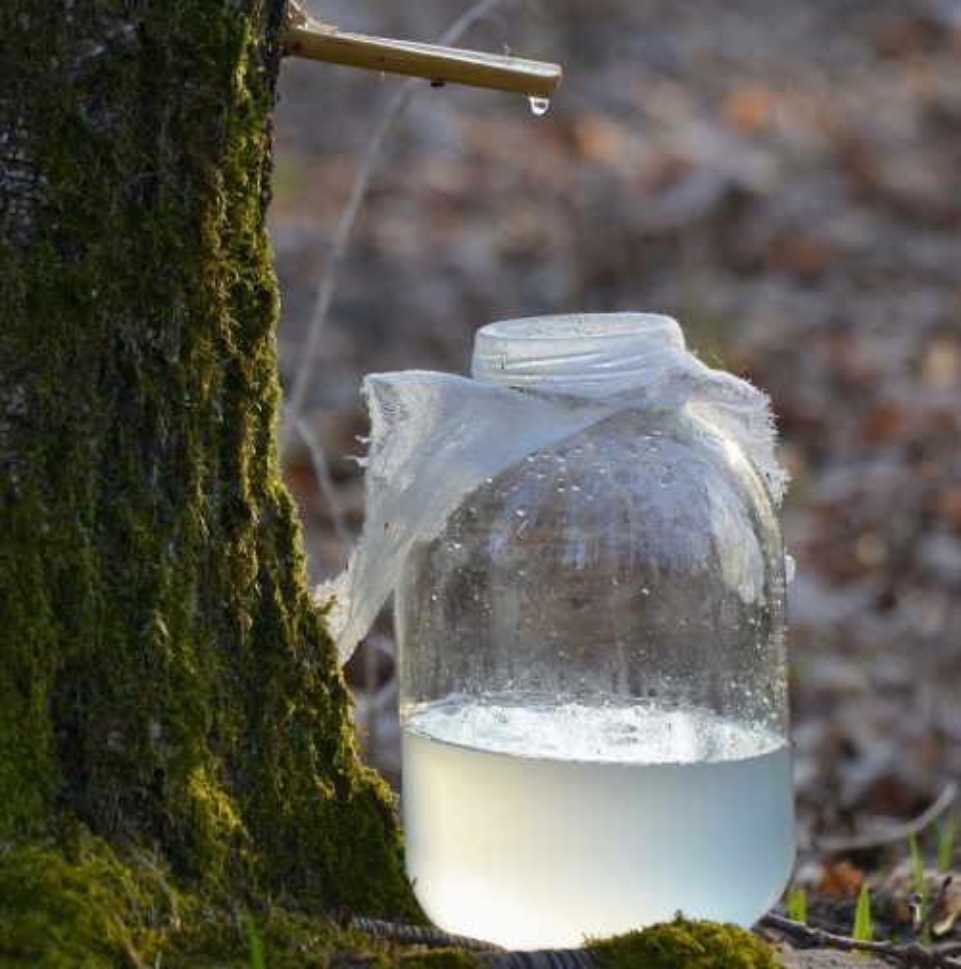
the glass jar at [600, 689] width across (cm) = 16
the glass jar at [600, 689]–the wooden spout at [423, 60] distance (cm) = 27
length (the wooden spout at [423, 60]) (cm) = 11
